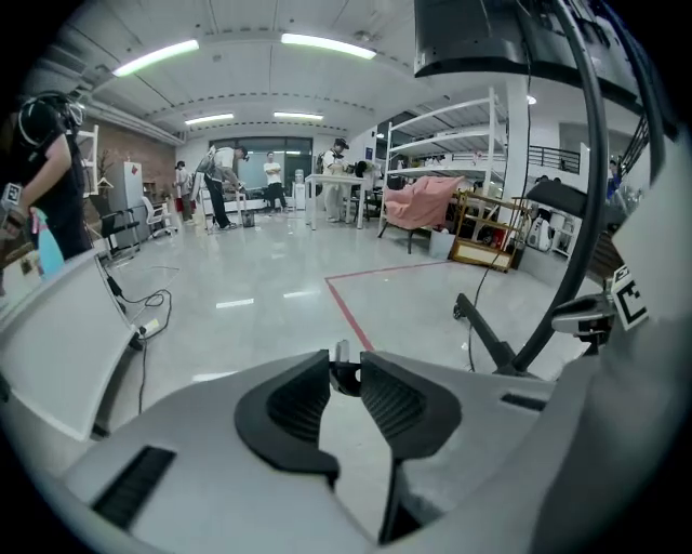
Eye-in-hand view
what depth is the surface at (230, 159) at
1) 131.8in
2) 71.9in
2
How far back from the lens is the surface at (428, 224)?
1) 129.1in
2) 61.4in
2
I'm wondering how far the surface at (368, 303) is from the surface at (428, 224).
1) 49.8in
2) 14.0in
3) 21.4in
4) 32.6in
1
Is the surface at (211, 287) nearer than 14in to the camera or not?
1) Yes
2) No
2
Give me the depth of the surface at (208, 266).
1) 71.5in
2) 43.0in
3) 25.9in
2
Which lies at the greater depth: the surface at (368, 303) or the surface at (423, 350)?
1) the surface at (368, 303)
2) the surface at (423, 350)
1
